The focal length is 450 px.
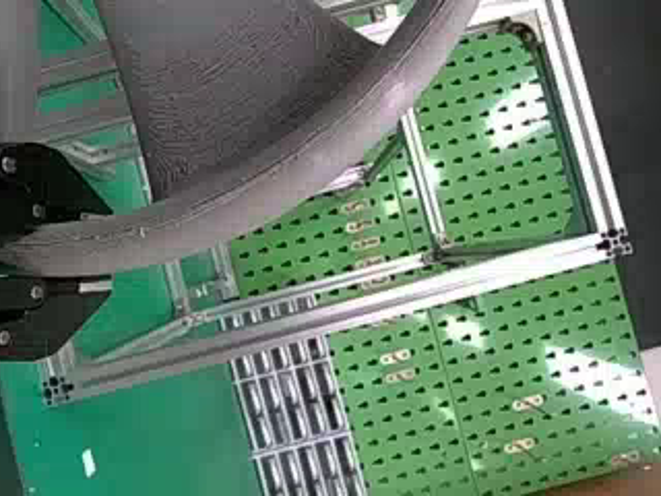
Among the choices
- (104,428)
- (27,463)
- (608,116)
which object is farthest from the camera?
(608,116)

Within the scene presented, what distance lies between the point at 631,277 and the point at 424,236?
0.596 metres

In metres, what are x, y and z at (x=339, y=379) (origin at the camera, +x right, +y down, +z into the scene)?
(0.021, 0.339, 1.152)

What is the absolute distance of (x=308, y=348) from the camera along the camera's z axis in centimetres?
99.2

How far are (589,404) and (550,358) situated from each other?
0.156m

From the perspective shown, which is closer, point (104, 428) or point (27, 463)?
point (27, 463)

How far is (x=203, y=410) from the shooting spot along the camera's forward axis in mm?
705

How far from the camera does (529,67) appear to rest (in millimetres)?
1223

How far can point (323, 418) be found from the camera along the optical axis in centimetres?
98.5

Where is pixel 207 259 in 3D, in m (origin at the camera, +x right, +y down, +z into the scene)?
(-0.294, 0.027, 1.042)

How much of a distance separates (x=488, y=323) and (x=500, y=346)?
0.220 ft

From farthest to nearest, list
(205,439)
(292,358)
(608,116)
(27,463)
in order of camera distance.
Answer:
(608,116) → (292,358) → (205,439) → (27,463)

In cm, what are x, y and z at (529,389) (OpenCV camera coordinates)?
(51.2, 36.7, 119.3)

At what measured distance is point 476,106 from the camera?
3.959 ft

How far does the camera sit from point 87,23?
0.553 metres

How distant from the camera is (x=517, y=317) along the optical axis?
1197 millimetres

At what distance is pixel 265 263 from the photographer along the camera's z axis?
1.147 metres

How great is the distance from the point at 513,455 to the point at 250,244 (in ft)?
2.854

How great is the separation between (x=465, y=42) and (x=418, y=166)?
0.692 metres

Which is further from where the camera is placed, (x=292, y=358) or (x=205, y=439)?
(x=292, y=358)

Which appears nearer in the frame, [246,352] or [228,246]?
[246,352]

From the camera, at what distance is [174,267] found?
688 mm

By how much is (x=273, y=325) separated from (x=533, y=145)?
3.647 feet
